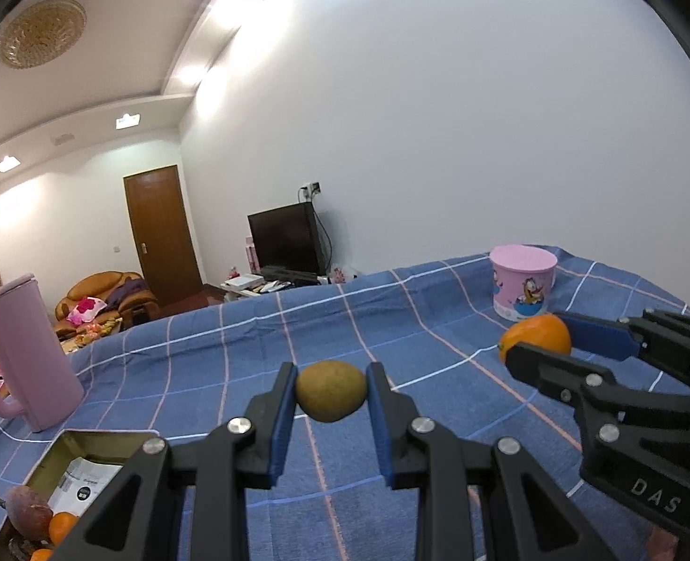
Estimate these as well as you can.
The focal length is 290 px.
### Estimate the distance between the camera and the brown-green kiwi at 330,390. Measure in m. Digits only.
0.099

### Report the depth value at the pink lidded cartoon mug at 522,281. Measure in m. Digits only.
0.319

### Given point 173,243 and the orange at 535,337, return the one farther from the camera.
point 173,243

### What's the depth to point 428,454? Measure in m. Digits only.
0.065

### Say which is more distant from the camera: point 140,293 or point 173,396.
point 140,293

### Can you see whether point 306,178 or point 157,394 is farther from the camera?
point 306,178

